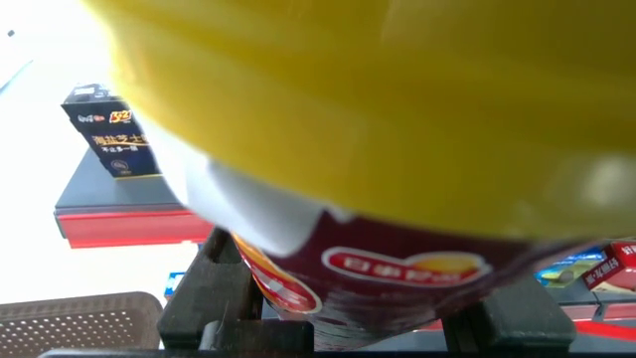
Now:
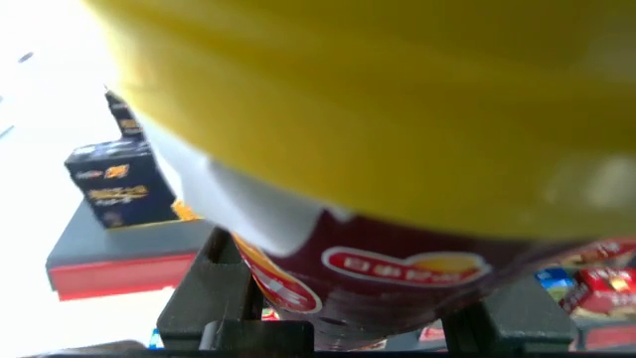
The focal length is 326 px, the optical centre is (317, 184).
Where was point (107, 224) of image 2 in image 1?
[116, 172]
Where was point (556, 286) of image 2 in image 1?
[584, 260]
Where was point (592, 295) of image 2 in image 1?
[622, 271]
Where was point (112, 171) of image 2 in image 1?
[116, 116]
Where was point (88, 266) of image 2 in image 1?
[98, 215]
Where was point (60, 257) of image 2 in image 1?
[68, 204]
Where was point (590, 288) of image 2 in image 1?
[621, 264]
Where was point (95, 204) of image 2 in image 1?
[102, 150]
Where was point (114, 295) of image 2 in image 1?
[126, 246]
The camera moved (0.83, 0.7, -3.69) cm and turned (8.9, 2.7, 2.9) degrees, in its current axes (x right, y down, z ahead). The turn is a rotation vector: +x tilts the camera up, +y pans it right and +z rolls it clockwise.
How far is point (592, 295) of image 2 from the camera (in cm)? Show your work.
Match in image 1: (622, 271)
Lens distortion: small
With the camera's turn undone = (622, 271) rotated by (-8.9, -2.7, -2.9) degrees = (614, 307)
Disparity in x = 614 - 592 = 22 px
Pixels from centre = 614 - 317 = 297 px
Depth = (focal length * move right - pixels from centre * move ahead) / disparity = (326 * 0.83 - 297 * (-3.69)) / 22 = (270.58 - (-1095.93)) / 22 = 1366.51 / 22 = 62.1 cm
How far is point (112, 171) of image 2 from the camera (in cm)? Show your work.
Match in image 1: (116, 116)
Lens distortion: small
With the camera's turn undone = (116, 116) rotated by (-8.9, -2.7, -2.9) degrees = (96, 177)
Disparity in x = 96 - 112 = -16 px
Pixels from centre = 96 - 317 = -221 px
Depth = (focal length * move right - pixels from centre * move ahead) / disparity = (326 * 0.83 - (-221) * (-3.69)) / (-16) = (270.58 - 815.49) / (-16) = -544.91 / (-16) = 34.1 cm
